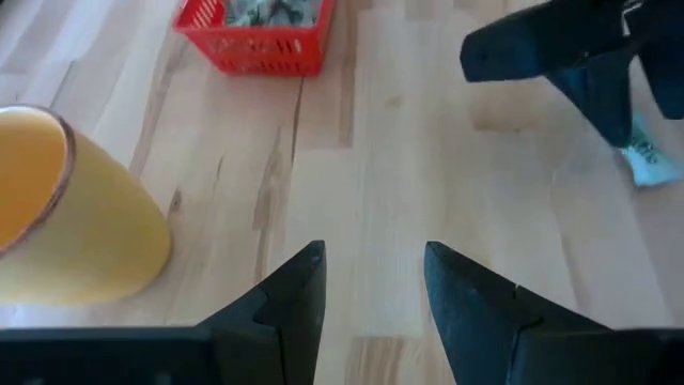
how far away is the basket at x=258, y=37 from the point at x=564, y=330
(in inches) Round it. That's roughly 10 inches.
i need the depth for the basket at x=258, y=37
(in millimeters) Maybe 247 millimeters.
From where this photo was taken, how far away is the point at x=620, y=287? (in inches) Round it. Roughly 8 inches.
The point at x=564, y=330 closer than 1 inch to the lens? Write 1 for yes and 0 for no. 0
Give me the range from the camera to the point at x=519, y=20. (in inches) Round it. Roughly 6 inches.
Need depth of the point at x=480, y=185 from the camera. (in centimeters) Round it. The depth is 23 centimeters.
